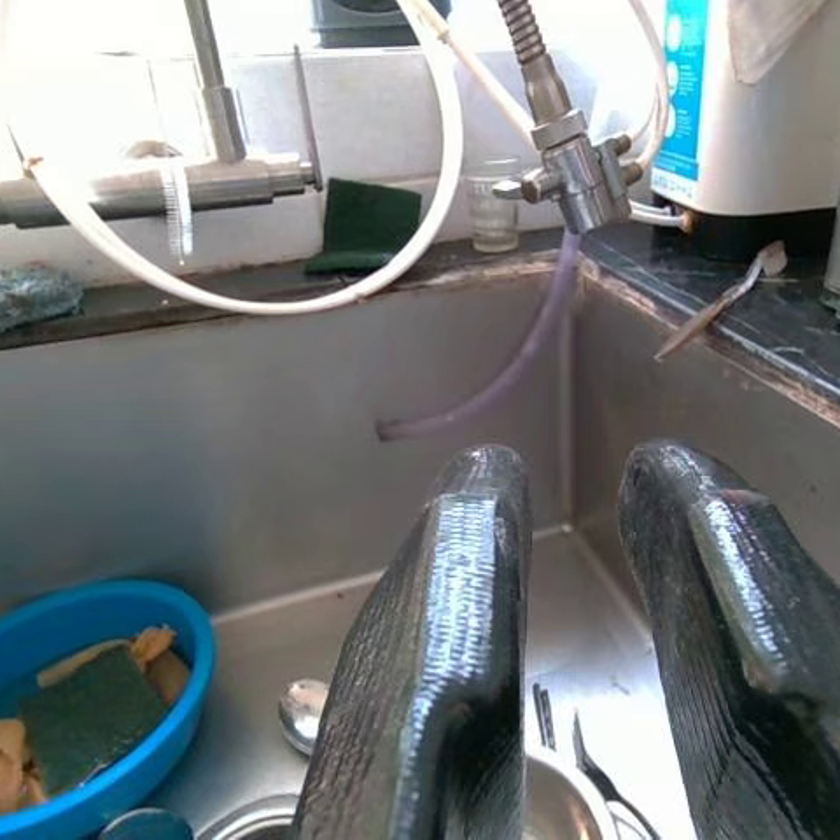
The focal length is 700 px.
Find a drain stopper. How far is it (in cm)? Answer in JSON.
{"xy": [307, 709], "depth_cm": 42.1}
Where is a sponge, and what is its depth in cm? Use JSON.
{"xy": [83, 713], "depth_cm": 40.8}
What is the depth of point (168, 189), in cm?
36.5
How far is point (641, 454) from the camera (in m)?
0.096
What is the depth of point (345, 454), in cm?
48.6
